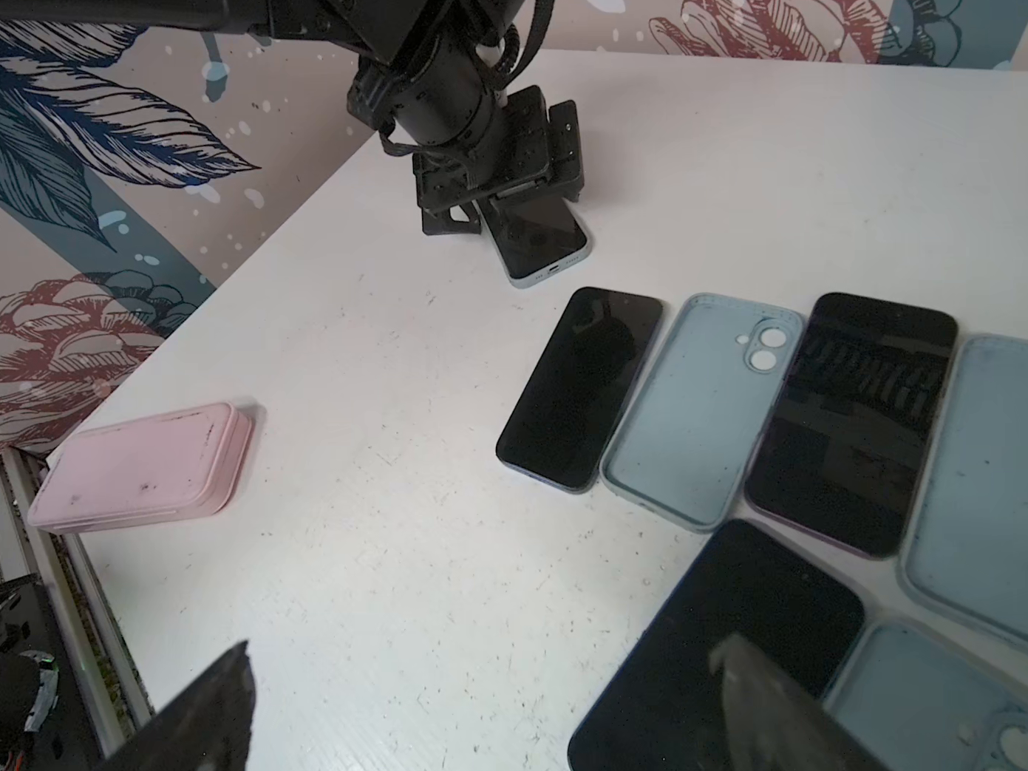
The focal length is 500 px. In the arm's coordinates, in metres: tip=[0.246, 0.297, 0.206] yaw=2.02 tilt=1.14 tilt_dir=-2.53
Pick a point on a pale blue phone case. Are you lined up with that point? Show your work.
Pale blue phone case: pixel (548, 274)
Spot straight below the gripper: (621, 744)
Offset right in the image ~ -0.015 m
Offset up in the image ~ 0.306 m
Image right, in the arm's axes = (cos(yaw), sin(yaw)) = (cos(2.02), sin(2.02)) = (-0.434, 0.901)
Image up, in the arm's axes = (-sin(yaw), cos(yaw)) = (-0.901, -0.434)
Move = offset right * image right + offset up * image up = -0.015 * (-0.434, 0.901) + 0.306 * (-0.901, -0.434) = (-0.269, -0.146) m
Goal = tip + move = (0.246, 0.297) + (-0.269, -0.146) = (-0.023, 0.151) m
Distance to move = sqrt((-0.269)**2 + (-0.146)**2) = 0.306 m
Lined up (within 0.02 m)? 0.306 >= 0.02, so no
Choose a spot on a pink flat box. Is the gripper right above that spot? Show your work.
Pink flat box: pixel (143, 463)
Spot straight below the gripper: (621, 744)
Offset right in the image ~ -0.365 m
Offset up in the image ~ 0.185 m
Image right, in the arm's axes = (cos(yaw), sin(yaw)) = (cos(2.02), sin(2.02)) = (-0.434, 0.901)
Image up, in the arm's axes = (-sin(yaw), cos(yaw)) = (-0.901, -0.434)
Move = offset right * image right + offset up * image up = -0.365 * (-0.434, 0.901) + 0.185 * (-0.901, -0.434) = (-0.008, -0.409) m
Goal = tip + move = (0.246, 0.297) + (-0.008, -0.409) = (0.238, -0.112) m
Distance to move = sqrt((-0.008)**2 + (-0.409)**2) = 0.409 m
Lined up (within 0.02 m)? 0.409 >= 0.02, so no
